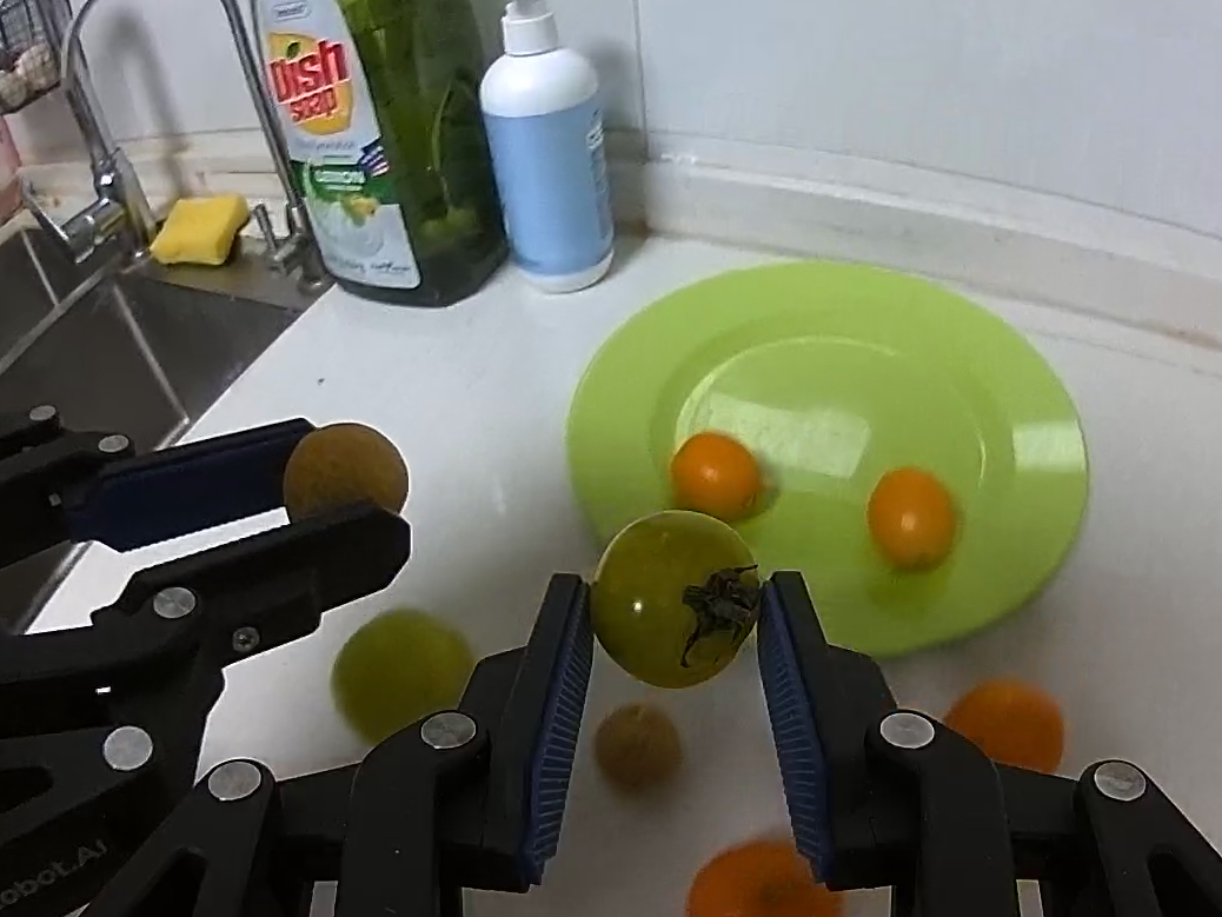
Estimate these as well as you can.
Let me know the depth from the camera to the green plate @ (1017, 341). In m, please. 0.322 m
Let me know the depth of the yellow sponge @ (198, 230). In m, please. 0.498 m
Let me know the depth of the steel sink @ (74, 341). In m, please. 0.456 m
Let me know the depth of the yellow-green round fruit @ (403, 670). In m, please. 0.195 m
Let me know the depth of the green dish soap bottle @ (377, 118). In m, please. 0.318 m
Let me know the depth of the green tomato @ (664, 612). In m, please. 0.111 m
